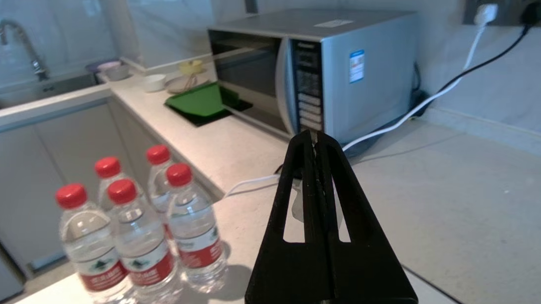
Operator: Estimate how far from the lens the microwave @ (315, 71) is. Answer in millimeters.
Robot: 641
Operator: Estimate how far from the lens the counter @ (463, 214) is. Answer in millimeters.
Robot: 546
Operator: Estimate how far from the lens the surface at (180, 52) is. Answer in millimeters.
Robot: 1505
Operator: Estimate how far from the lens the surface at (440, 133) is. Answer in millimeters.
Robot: 780
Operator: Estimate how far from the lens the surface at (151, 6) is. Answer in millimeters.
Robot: 1381
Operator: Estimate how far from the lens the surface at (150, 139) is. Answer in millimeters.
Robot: 1145
